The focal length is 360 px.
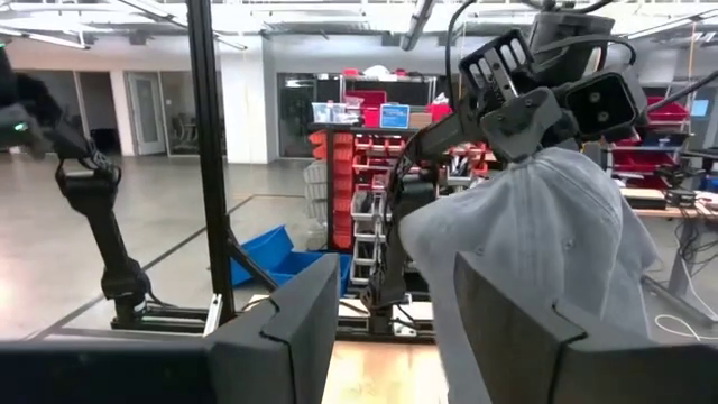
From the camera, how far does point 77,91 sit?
5136 millimetres

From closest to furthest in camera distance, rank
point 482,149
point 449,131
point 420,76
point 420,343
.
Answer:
point 449,131
point 420,343
point 482,149
point 420,76

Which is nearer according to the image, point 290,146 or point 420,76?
point 420,76

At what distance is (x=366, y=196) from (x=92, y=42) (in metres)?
5.08

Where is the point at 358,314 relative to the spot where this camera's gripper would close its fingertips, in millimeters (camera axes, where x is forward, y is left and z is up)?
(798, 16, -259)

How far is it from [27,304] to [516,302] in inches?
132.73

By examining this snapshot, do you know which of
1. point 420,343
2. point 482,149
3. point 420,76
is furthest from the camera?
point 420,76

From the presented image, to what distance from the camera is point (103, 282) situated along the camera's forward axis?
31.69 inches

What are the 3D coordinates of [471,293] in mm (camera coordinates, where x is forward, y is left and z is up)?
(91, -28, -23)

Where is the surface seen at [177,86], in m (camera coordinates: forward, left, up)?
(5.443, 2.787, 1.790)

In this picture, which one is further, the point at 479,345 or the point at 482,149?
the point at 482,149

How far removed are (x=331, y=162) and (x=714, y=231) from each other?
259.1cm

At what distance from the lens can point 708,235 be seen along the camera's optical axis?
2373 millimetres

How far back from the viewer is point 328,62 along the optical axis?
5.32 metres

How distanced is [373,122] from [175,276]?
76.81 inches

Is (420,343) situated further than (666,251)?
No

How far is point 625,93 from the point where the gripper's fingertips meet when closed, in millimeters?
300

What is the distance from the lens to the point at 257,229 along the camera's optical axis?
3.70 metres

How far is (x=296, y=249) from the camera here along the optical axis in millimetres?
3170

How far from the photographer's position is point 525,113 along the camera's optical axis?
0.28 meters

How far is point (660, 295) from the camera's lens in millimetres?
2628

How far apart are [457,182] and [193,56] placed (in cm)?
184.5

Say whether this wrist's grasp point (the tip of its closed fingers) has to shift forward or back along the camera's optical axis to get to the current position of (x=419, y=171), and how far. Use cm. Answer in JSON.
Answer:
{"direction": "forward", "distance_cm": 53.3}

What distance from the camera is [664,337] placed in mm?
2181

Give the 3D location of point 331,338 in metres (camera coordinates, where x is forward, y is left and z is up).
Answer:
(0.092, 0.007, -0.034)

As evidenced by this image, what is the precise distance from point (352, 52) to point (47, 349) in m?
5.69

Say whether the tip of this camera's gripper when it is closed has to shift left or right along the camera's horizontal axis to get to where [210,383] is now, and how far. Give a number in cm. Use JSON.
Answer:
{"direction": "left", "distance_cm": 2.5}
